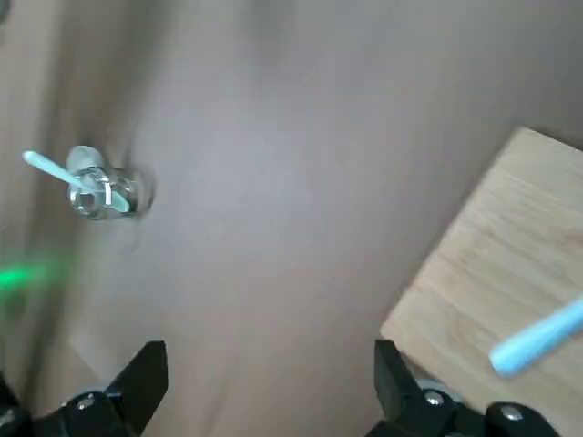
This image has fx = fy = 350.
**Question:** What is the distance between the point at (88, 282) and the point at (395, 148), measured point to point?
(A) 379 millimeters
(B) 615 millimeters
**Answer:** B

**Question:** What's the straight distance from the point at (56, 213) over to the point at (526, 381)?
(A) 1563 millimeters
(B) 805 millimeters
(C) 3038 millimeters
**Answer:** B

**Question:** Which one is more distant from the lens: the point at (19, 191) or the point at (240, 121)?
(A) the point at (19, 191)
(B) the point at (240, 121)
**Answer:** A

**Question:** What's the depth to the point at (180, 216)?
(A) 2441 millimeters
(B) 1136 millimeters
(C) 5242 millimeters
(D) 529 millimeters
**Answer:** D

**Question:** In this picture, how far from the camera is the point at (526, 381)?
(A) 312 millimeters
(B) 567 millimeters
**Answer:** A

